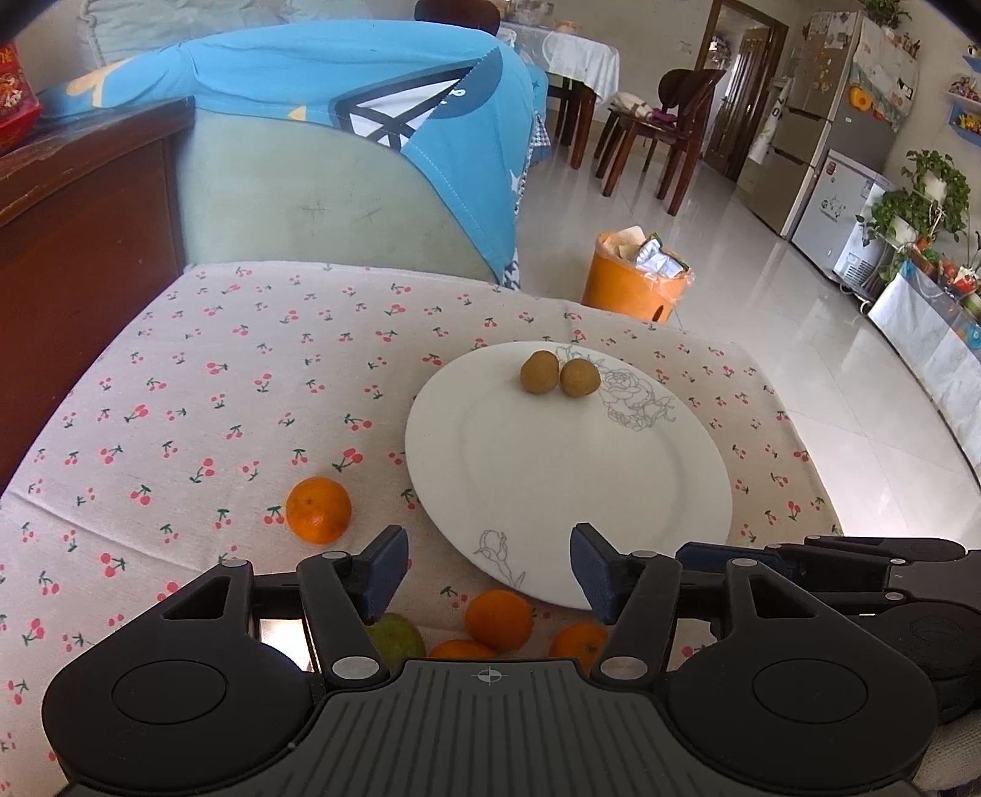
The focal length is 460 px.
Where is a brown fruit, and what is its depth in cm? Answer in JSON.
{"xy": [539, 374], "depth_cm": 29.8}
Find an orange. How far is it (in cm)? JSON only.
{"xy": [318, 504], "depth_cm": 20.1}
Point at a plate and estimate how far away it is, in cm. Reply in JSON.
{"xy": [509, 466], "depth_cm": 26.2}
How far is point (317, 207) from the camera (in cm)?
34.2
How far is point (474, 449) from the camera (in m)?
0.265
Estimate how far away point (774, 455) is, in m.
0.318
